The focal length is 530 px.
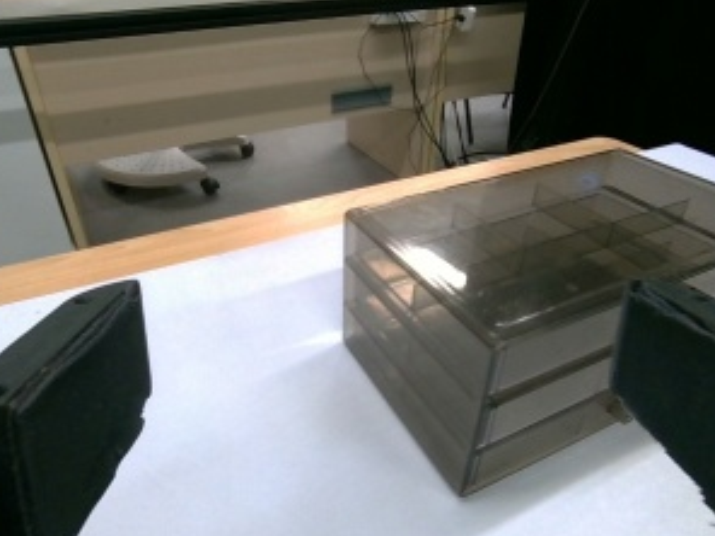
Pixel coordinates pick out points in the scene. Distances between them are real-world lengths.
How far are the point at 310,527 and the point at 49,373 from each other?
22.1 centimetres

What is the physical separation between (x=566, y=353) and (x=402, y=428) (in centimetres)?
10.5

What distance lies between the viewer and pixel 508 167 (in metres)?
0.655

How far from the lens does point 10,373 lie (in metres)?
0.060

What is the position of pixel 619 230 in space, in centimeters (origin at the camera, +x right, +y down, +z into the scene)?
(15.1, -2.2, 31.3)

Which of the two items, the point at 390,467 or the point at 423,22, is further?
the point at 423,22

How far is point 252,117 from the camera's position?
4.777 feet

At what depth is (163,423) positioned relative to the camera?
297 millimetres

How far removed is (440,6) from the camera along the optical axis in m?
1.204

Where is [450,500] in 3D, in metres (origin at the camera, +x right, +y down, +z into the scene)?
(0.047, 0.118, 0.268)

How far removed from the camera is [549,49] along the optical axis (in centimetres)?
148.1

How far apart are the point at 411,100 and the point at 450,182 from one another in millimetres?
1137

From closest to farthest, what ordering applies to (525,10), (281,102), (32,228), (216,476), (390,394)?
1. (216,476)
2. (390,394)
3. (32,228)
4. (281,102)
5. (525,10)

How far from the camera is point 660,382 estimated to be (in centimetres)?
8.6

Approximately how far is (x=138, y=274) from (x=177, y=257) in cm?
6.0

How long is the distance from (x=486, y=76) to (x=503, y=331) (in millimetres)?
1692

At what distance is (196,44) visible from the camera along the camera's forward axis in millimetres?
1284

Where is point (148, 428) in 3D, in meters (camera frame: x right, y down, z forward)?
(-0.120, 0.093, 0.293)

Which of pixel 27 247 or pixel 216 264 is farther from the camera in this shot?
pixel 27 247

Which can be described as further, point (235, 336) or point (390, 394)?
point (235, 336)

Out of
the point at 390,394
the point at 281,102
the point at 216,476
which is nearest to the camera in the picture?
the point at 216,476

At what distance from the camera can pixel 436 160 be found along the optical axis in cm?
179.7

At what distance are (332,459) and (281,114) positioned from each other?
133.9cm
